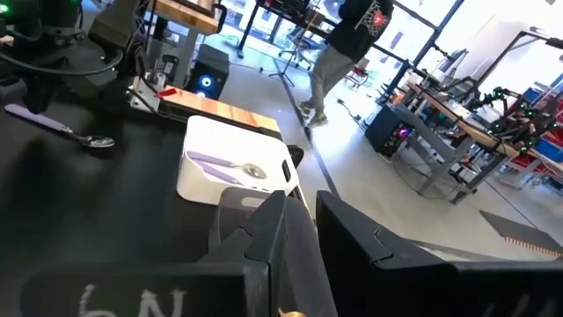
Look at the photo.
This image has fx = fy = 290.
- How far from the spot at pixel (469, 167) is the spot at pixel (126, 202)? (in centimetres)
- roughly 376 cm
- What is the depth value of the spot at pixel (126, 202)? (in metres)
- Around 0.41 m.
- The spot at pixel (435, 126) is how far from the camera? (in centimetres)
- Approximately 358 cm.
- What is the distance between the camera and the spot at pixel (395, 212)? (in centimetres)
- Somewhere near 253 cm.
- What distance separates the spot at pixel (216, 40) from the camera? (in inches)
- About 160 in.
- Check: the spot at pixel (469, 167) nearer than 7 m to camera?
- Yes.
